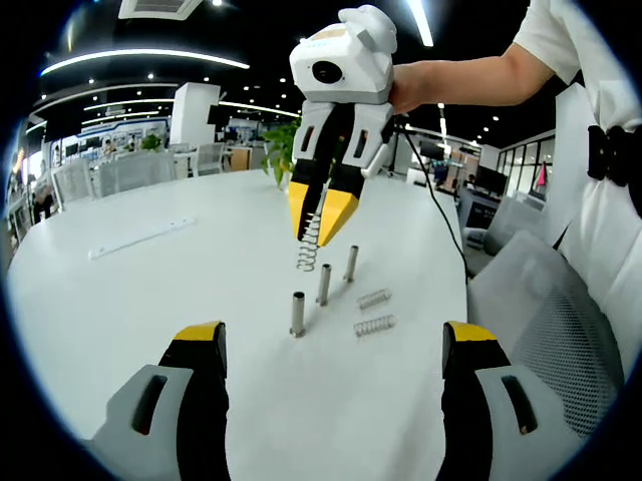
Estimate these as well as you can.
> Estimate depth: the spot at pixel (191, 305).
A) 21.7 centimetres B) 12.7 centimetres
A
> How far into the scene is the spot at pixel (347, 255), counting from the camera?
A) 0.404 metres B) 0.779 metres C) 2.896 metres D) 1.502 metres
A
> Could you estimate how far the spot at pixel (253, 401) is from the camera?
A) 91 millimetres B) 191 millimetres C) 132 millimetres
C
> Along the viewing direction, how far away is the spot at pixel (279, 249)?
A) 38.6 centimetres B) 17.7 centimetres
A
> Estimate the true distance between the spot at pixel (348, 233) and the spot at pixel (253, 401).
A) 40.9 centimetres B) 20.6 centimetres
A
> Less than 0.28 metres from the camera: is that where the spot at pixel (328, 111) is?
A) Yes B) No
A
